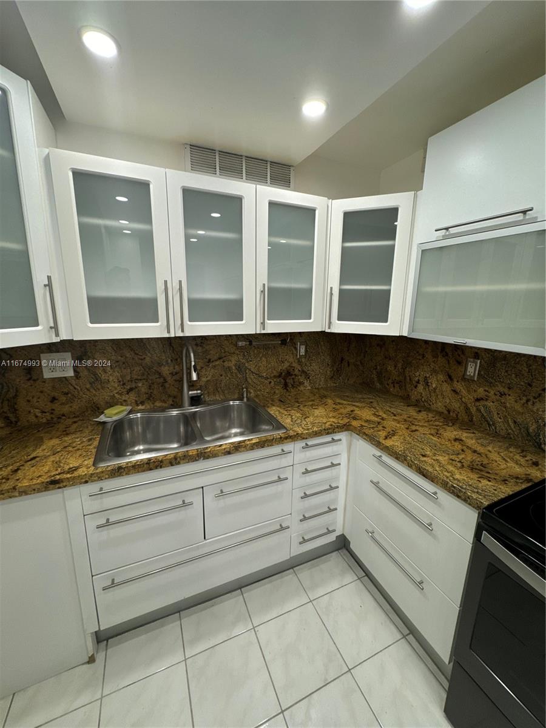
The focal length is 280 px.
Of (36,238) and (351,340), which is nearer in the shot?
(36,238)

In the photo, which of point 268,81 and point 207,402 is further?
point 207,402

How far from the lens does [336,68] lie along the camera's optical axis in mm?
1003

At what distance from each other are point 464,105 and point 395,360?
1414 millimetres

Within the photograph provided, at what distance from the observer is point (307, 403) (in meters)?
1.86

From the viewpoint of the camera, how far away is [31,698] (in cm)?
111

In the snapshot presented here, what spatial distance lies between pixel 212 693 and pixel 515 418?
5.93ft

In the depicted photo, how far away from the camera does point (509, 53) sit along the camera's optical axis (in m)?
1.07

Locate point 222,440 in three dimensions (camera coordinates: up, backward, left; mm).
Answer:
(-364, -1338, 240)

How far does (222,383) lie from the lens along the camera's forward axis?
1881 mm

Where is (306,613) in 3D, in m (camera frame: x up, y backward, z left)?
(-1.27, -1.43, -0.17)

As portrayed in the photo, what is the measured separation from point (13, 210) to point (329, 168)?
1.81 metres

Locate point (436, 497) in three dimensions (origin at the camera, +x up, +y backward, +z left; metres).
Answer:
(-0.53, -1.12, -0.65)

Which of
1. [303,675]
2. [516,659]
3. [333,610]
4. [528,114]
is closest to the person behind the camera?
[516,659]

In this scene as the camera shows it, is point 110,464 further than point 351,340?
No

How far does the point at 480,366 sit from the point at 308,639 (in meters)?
1.61

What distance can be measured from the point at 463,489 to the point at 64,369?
193 centimetres

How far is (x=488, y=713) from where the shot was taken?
3.01ft

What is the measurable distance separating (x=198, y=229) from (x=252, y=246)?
286mm

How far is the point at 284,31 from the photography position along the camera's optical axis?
865mm

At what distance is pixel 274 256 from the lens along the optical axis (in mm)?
1593

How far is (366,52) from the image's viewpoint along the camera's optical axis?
938 millimetres

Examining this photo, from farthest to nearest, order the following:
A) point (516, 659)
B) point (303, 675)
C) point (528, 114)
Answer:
point (303, 675) > point (528, 114) > point (516, 659)
